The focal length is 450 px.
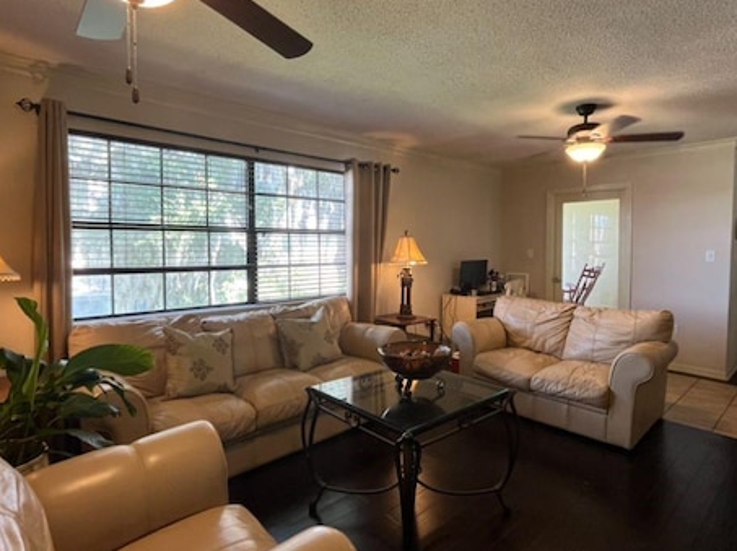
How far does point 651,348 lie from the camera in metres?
2.86

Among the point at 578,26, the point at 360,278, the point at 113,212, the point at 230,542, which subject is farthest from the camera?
the point at 360,278

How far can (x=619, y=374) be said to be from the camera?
2.77 meters

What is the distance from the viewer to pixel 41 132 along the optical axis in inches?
108

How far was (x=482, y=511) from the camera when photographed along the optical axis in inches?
89.4

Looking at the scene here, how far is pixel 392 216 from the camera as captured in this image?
15.6 feet

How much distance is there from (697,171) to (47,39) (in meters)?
5.34

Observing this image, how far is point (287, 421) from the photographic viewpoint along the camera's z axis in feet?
9.33

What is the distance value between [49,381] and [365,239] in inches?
110

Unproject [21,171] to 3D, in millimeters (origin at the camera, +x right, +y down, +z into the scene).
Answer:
(-2010, -615, 2767)

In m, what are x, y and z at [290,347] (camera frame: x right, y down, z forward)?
(-0.54, 0.50, 3.26)

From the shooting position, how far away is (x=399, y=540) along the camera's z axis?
6.89ft

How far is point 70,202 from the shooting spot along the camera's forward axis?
9.60ft

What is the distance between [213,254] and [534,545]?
289 centimetres

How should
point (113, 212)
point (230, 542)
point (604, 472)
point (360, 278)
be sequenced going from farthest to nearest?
point (360, 278), point (113, 212), point (604, 472), point (230, 542)

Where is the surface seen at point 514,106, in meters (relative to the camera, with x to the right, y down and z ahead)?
(1.11, -1.28, 3.26)

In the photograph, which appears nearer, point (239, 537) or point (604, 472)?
point (239, 537)

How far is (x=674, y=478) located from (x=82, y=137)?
4.18 metres

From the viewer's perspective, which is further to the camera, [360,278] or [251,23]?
[360,278]

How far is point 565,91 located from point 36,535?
130 inches

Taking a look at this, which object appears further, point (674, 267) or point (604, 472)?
point (674, 267)

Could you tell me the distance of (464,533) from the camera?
2.11 metres

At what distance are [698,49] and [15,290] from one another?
13.3ft
